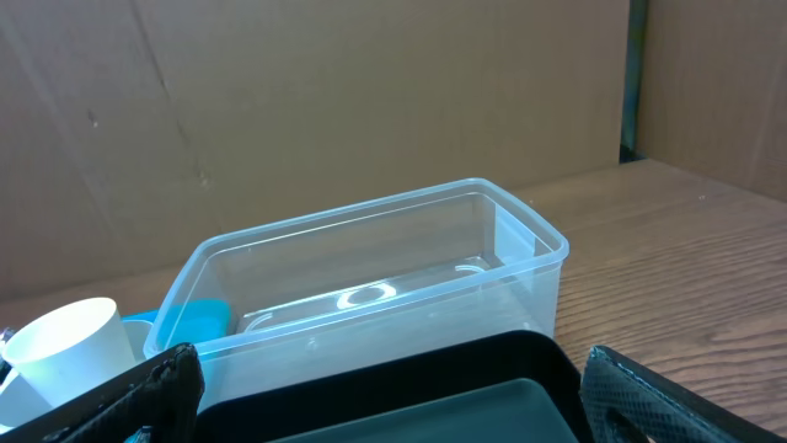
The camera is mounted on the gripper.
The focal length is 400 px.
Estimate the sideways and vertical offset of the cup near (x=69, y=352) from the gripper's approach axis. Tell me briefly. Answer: You'd move 9.4 inches left and 5.5 inches down.
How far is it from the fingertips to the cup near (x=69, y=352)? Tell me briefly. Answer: It's 12.4 inches.
